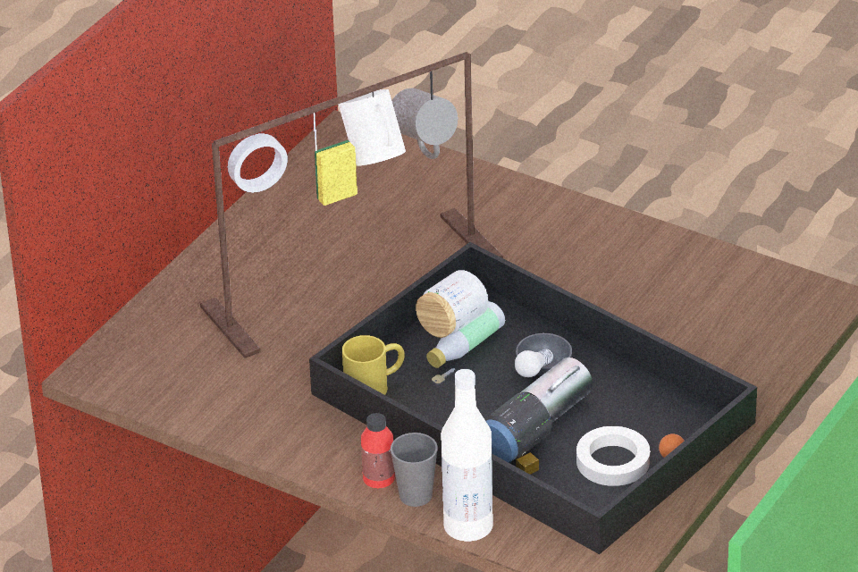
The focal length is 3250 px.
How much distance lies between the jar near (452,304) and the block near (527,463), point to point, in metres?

0.32 m

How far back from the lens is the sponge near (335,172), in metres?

5.33 m

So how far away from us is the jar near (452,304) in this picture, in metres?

5.28 m

